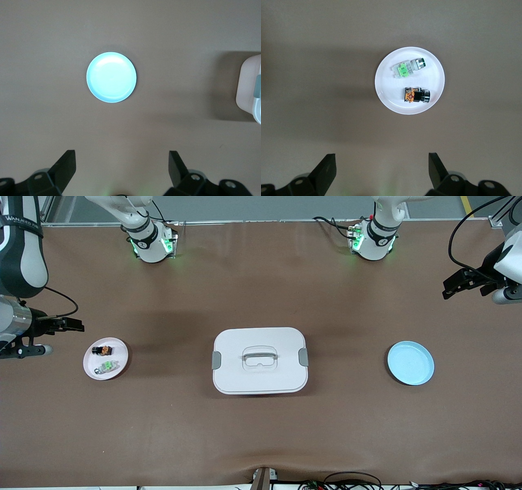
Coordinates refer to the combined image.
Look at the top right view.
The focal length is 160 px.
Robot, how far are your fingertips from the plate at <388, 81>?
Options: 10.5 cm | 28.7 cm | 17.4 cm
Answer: 28.7 cm
